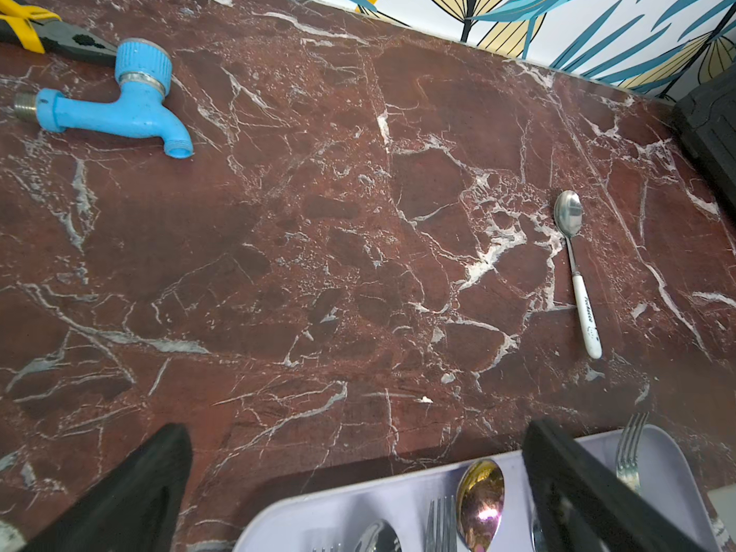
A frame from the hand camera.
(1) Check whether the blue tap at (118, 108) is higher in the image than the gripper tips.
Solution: Yes.
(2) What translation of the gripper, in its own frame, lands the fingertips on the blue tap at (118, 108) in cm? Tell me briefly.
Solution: Move 17.4cm to the left, 5.0cm up and 20.5cm forward.
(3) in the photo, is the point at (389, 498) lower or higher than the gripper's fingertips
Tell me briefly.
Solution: The point at (389, 498) is lower in the photo.
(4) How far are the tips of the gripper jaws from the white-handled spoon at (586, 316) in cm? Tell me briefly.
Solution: About 33.8cm from the white-handled spoon at (586, 316).
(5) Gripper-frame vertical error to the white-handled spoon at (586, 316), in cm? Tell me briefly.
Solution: It's 13.3cm down in the gripper's frame.
